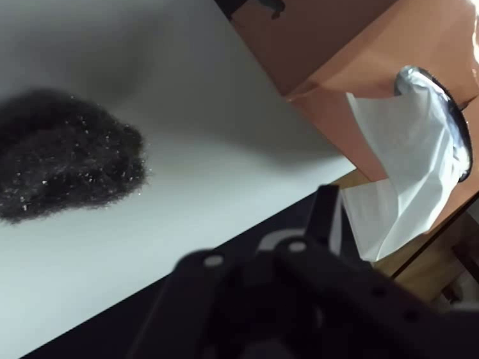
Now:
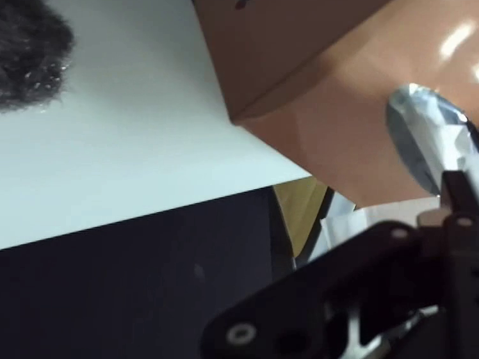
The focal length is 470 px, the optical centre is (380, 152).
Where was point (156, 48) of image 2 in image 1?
[198, 119]
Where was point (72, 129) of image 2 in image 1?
[159, 194]
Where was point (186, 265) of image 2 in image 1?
hidden
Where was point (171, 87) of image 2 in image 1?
[217, 142]
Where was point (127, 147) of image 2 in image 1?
[200, 195]
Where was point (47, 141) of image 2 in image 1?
[145, 207]
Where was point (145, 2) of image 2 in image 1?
[180, 91]
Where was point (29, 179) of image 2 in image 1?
[141, 237]
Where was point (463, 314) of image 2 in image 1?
on the gripper
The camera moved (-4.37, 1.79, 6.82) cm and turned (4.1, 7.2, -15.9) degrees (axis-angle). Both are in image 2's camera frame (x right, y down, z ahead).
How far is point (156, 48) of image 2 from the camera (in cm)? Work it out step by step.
Same point in image 1: (198, 119)
Lens distortion: small
Corrected for the turn = (198, 119) rotated by (-4.1, -7.2, 15.9) degrees = (141, 92)
Parallax in y = 92 - 48 = 44 px
Pixels from centre = 92 - 152 = -60 px
Depth = (focal length × move down - pixels from centre × move ahead) / parallax = (470 × 1.79 - (-60) × 6.82) / 44 = (841.3 - (-409.2)) / 44 = 1250.5 / 44 = 28.4 cm
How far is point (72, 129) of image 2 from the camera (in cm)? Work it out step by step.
Same point in image 1: (159, 194)
Lens distortion: small
Corrected for the turn = (159, 194) rotated by (-4.1, -7.2, 15.9) degrees = (73, 156)
Parallax in y = 156 - 129 = 27 px
Pixels from centre = 156 - 152 = 4 px
Depth = (focal length × move down - pixels from centre × move ahead) / parallax = (470 × 1.79 - 4 × 6.82) / 27 = (841.3 - 27.28) / 27 = 814.02 / 27 = 30.1 cm
